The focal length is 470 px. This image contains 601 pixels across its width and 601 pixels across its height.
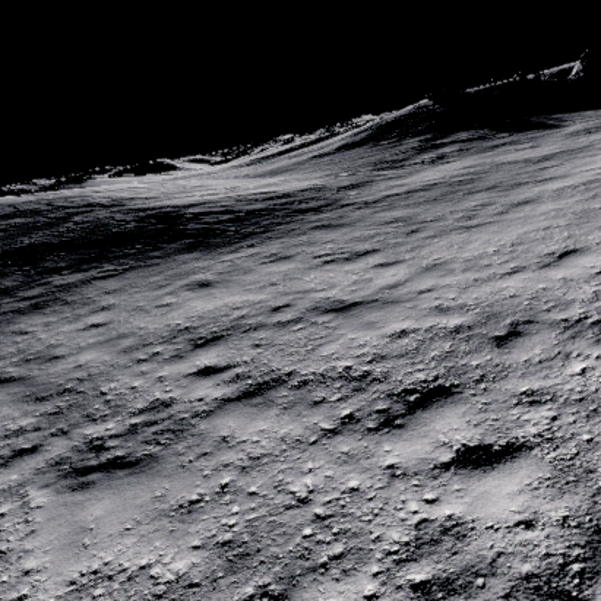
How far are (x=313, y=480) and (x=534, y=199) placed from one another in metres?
9.38

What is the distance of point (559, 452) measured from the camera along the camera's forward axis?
3318 millimetres

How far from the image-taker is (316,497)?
3.74 m

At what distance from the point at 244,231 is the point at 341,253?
5109 mm

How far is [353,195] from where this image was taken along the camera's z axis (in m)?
16.8

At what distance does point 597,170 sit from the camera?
37.7 feet

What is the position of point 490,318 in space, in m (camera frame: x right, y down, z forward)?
(2.44, 0.22, 5.73)

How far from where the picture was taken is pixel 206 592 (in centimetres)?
322

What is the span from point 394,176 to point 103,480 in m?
16.4

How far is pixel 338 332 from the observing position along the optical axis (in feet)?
21.9

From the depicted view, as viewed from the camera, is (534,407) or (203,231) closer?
(534,407)

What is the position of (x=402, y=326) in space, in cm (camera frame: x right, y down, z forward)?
(141, 36, 625)

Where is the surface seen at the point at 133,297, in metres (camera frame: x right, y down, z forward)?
(-3.63, -0.05, 10.96)

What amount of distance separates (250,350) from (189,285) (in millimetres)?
4321

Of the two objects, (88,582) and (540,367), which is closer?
(88,582)

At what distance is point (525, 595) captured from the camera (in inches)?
95.3

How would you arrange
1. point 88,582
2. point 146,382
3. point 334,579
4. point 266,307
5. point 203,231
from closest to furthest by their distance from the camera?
point 334,579 < point 88,582 < point 146,382 < point 266,307 < point 203,231

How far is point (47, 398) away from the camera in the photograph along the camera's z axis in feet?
23.5

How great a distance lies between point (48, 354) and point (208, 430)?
500 centimetres

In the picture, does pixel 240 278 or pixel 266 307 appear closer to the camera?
pixel 266 307

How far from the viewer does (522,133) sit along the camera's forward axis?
21.1 m

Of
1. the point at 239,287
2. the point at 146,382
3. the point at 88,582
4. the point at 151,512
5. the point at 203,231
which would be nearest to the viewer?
the point at 88,582

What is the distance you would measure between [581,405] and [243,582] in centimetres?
302
